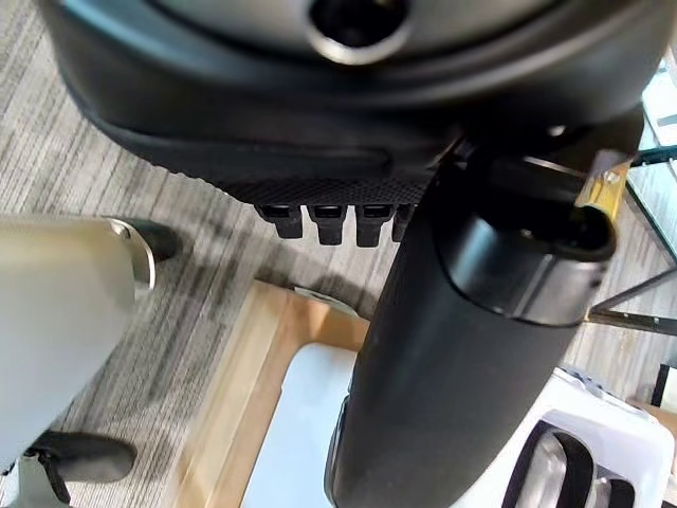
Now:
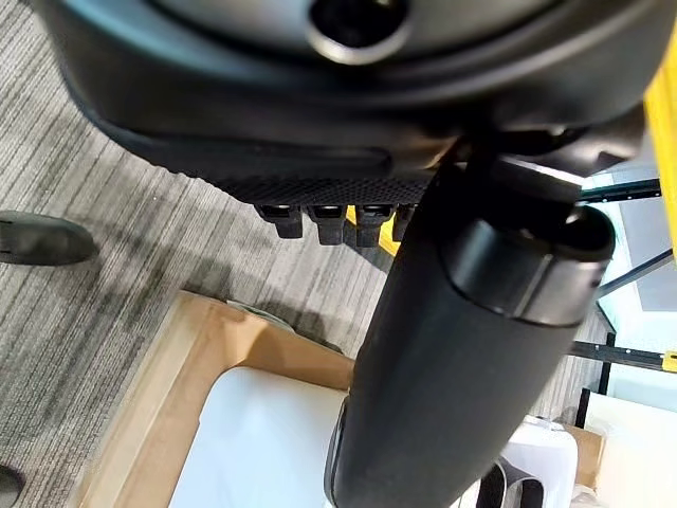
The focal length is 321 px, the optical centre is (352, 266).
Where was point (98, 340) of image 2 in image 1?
[188, 329]
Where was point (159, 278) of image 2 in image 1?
[235, 269]
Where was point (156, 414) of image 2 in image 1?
[245, 396]
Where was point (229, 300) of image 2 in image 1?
[296, 286]
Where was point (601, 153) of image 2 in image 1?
on the gripper
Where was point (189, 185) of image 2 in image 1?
hidden
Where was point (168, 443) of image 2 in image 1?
[259, 423]
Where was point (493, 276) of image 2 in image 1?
on the gripper
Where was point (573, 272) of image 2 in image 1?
on the gripper
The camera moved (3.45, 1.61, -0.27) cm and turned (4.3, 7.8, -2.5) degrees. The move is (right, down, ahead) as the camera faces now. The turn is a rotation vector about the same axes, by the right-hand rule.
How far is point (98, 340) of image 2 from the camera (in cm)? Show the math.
In image 1: (188, 329)
Lens distortion: small
Corrected for the turn = (188, 329) rotated by (-4.3, -7.8, 2.5) degrees = (121, 352)
Parallax in x = 121 - 98 = 23 px
Pixels from centre = 121 - 352 = -231 px
Depth = (focal length · move right - pixels from centre · move ahead) / parallax = (321 · 3.45 - (-231) · (-0.27)) / 23 = (1107.45 - 62.37) / 23 = 1045.08 / 23 = 45.4 cm
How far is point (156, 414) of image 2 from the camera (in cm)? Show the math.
In image 1: (245, 396)
Lens distortion: small
Corrected for the turn = (245, 396) rotated by (-4.3, -7.8, 2.5) degrees = (182, 428)
Parallax in x = 182 - 156 = 26 px
Pixels from centre = 182 - 352 = -170 px
Depth = (focal length · move right - pixels from centre · move ahead) / parallax = (321 · 3.45 - (-170) · (-0.27)) / 26 = (1107.45 - 45.9) / 26 = 1061.55 / 26 = 40.8 cm
